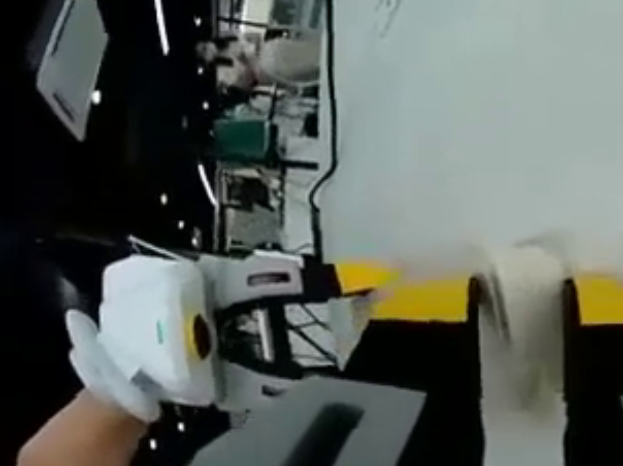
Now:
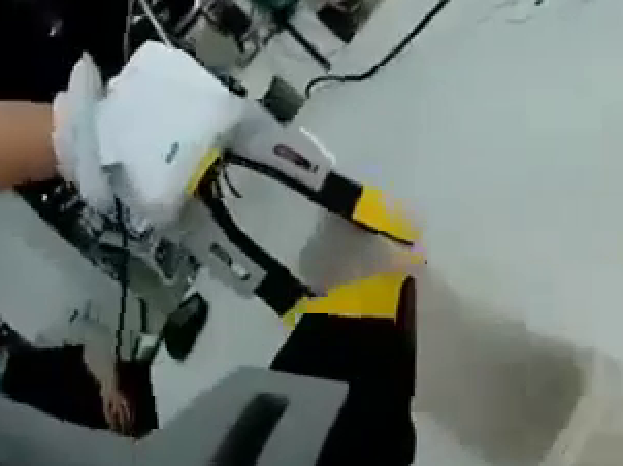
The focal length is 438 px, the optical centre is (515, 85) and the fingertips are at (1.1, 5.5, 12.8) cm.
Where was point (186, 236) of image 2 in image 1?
[234, 399]
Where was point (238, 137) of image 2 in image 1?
[215, 290]
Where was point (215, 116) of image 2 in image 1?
[170, 286]
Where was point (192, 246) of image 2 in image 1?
[247, 403]
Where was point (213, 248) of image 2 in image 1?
[264, 391]
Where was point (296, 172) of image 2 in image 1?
[278, 289]
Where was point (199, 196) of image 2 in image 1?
[221, 358]
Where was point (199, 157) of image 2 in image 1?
[179, 324]
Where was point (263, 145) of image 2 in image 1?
[237, 285]
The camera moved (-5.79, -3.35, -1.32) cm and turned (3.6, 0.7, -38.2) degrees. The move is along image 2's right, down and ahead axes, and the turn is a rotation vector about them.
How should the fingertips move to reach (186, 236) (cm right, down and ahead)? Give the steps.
Same point in image 1: (234, 399)
Lens distortion: too large to triangulate
Estimated depth ≈ 16.8 cm
Right of the camera ≈ -16.9 cm
Down from the camera ≈ 7.8 cm
From the fingertips = (right, down, depth) − fingertips = (-16.9, 7.8, 16.8) − (1.1, 5.5, 12.8) = (-18.0, 2.3, 4.0) cm
Between the fingers? no
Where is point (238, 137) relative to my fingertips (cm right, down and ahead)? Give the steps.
Same point in image 1: (215, 290)
Lens distortion: too large to triangulate
Estimated depth ≈ 19.7 cm
Right of the camera ≈ -14.7 cm
Down from the camera ≈ 2.7 cm
From the fingertips = (right, down, depth) − fingertips = (-14.7, 2.7, 19.7) − (1.1, 5.5, 12.8) = (-15.8, -2.8, 6.9) cm
Between the fingers? no
